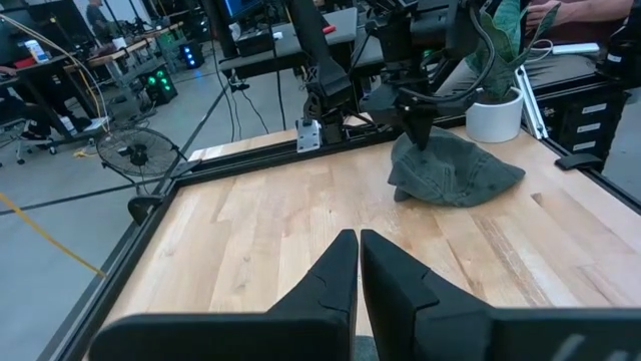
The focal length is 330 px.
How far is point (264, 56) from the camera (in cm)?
106.0
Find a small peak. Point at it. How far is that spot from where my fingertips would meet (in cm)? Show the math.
Where the fingertips would meet: pixel (353, 240), depth ~ 11.0 cm
Small peak: pixel (456, 174), depth ~ 50.2 cm
Ahead = object depth - fingertip depth = 50.2 - 11.0 = 39.2 cm
Right of the fingertips ~ 19.6 cm
Down from the fingertips ~ -3.3 cm
Straight-line distance = sqrt(ahead**2 + right**2 + down**2) = sqrt(39.2**2 + 19.6**2 + (-3.3)**2) = 44.0 cm
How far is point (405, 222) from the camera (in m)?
0.484
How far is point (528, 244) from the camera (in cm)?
40.4
